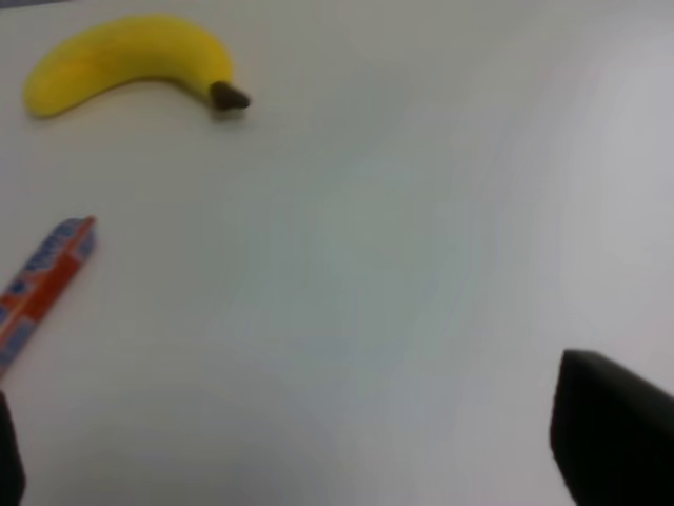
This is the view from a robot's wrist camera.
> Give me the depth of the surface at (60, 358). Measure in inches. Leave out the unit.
16.4
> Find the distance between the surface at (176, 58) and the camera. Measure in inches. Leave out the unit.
20.8
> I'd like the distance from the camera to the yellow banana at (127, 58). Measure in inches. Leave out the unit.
21.1
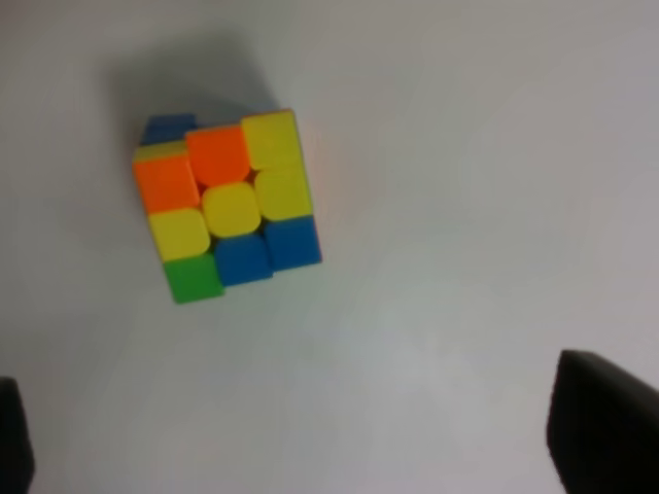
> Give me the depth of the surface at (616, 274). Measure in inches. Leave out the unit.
12.2
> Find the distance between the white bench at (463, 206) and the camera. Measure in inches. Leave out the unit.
11.3
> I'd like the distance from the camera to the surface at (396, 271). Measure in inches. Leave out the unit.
11.5
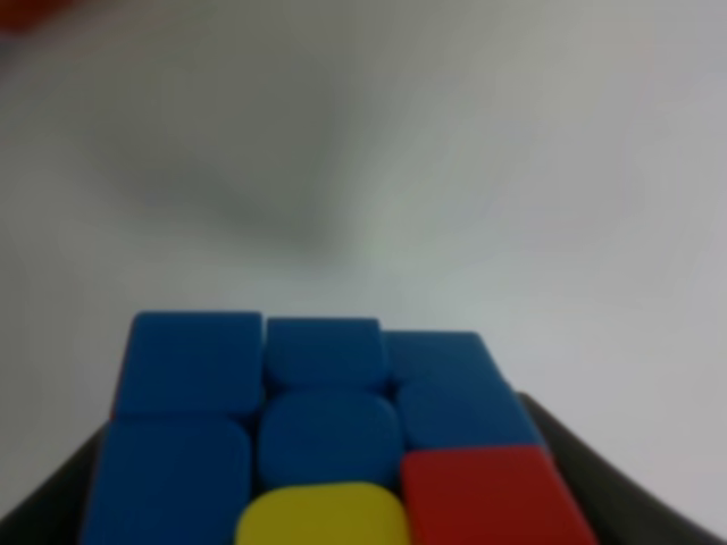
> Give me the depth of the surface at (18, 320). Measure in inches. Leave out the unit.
8.2
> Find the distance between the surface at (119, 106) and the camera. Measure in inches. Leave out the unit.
7.6
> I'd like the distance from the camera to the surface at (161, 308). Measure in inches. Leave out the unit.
8.3
